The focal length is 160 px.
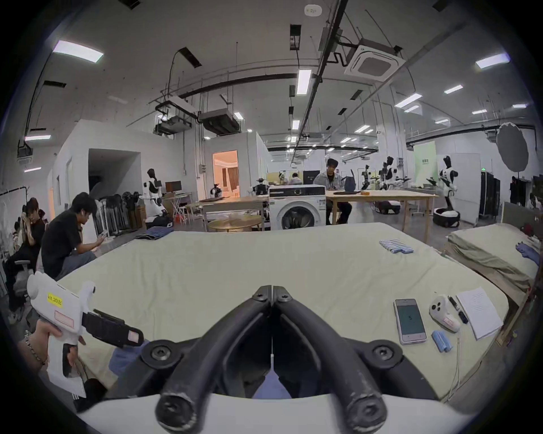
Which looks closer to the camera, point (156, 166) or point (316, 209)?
point (316, 209)

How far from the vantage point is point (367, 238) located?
841 millimetres

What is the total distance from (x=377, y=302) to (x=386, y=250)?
0.40 metres

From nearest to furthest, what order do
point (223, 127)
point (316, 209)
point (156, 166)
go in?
point (316, 209)
point (156, 166)
point (223, 127)

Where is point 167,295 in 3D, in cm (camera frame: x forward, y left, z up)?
(44.3, 36.6, -27.6)

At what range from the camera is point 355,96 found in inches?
225.84

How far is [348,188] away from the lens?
2031 mm

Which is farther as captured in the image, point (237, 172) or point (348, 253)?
point (237, 172)

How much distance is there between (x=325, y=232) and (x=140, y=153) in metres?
5.62

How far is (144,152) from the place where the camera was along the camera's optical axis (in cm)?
381.6

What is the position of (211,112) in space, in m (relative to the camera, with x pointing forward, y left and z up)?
(4.546, 2.066, 3.628)

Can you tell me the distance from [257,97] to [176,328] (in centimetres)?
853.4

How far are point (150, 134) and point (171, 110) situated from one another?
1205mm

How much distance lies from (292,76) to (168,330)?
4.78m

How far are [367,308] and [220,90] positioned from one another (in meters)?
8.00

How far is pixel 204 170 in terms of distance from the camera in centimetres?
630.2

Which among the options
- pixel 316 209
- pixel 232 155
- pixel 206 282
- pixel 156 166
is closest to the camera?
pixel 206 282

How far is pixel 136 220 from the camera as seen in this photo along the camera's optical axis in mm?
3751

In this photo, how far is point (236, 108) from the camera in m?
7.10

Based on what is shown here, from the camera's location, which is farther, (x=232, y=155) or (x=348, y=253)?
(x=232, y=155)

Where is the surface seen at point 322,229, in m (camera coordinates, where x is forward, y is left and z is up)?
(1.080, -0.357, -0.085)

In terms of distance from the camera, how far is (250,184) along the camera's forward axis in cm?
651.5

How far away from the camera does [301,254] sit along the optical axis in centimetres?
73.8
